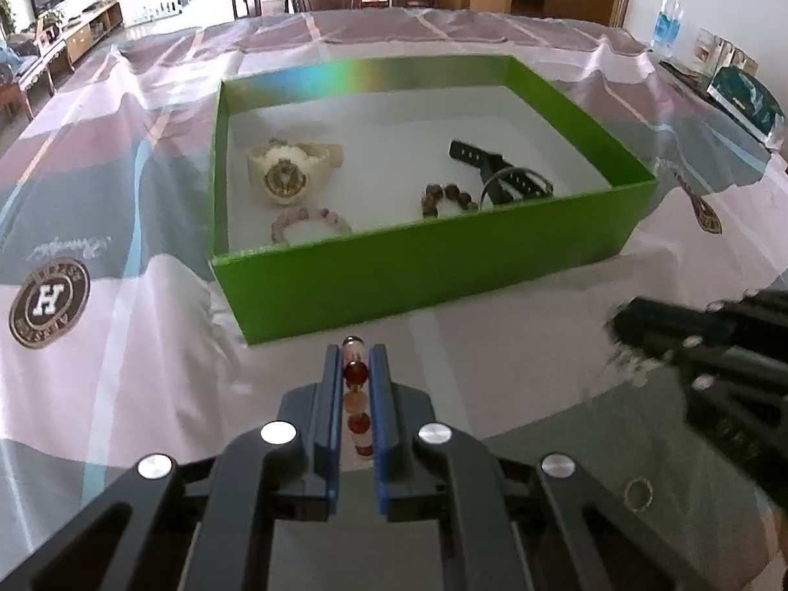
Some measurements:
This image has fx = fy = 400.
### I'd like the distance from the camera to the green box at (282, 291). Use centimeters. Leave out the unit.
19.1

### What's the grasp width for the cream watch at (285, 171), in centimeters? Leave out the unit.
6.1

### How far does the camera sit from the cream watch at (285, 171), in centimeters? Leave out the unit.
28.2

